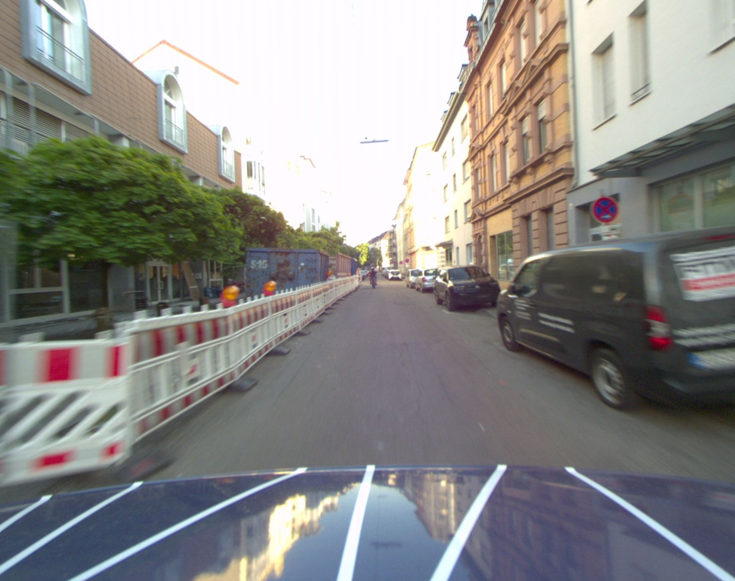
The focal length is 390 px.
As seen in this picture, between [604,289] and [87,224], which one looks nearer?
[604,289]

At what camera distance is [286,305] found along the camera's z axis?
8700mm

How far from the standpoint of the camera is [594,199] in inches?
383

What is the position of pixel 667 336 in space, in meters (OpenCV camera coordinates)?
(2.60, 0.39, 3.34)

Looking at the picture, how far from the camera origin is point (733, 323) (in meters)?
3.30

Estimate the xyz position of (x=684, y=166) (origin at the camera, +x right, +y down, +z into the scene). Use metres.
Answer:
(5.75, -2.25, 6.85)

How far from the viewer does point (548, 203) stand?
41.7ft

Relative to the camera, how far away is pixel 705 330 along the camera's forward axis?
3.32m

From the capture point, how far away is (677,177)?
23.0 feet

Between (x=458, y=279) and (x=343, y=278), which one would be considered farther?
(x=343, y=278)

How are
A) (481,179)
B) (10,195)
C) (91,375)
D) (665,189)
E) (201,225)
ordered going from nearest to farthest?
1. (91,375)
2. (10,195)
3. (665,189)
4. (201,225)
5. (481,179)

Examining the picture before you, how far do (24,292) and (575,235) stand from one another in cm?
1739

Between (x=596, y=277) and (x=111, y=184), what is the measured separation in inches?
327

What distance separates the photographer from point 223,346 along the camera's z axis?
5059mm

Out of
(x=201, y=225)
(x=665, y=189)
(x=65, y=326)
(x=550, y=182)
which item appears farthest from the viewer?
(x=65, y=326)

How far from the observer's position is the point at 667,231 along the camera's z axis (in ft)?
25.8

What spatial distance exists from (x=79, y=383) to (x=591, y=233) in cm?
1165

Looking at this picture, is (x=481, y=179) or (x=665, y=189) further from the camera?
(x=481, y=179)

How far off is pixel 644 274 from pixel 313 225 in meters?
58.9

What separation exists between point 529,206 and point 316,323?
894cm

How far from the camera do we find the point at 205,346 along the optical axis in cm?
467

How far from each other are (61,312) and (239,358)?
54.9 feet

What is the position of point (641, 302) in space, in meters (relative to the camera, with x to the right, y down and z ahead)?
(2.48, 0.10, 3.49)
